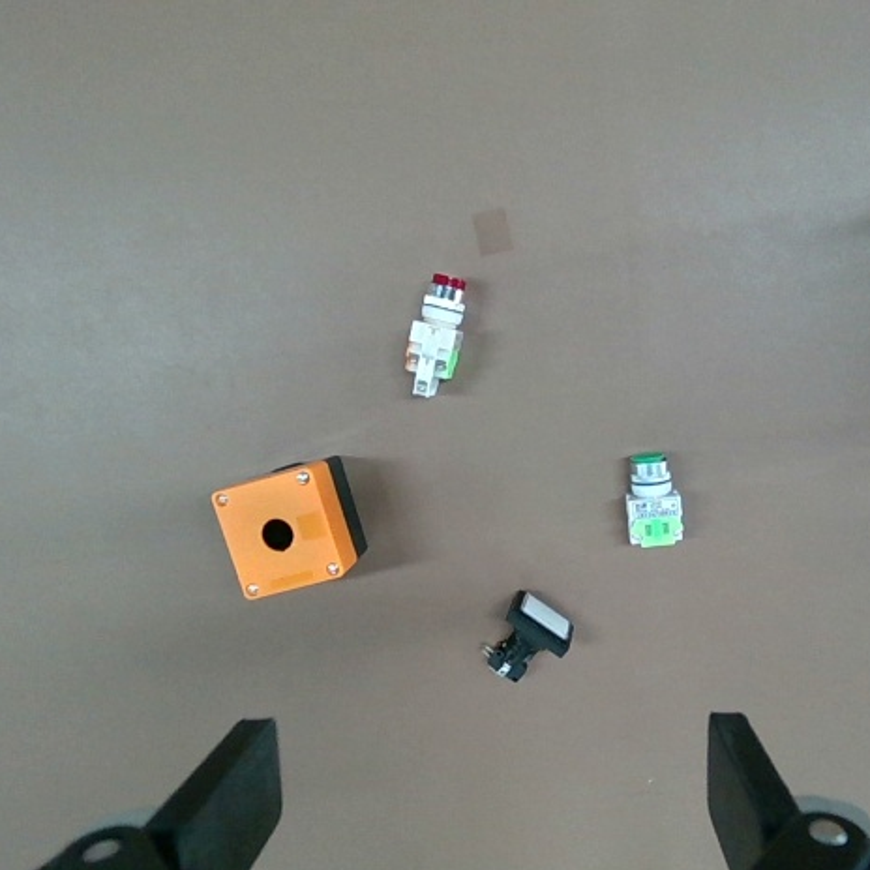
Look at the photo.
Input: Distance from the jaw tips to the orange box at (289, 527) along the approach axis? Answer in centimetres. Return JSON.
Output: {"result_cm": 31.8}
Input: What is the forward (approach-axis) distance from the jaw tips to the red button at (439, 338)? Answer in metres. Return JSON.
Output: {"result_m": 0.332}
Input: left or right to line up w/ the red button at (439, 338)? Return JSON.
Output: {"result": "left"}
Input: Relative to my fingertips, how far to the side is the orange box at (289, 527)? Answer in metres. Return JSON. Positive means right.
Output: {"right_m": -0.159}
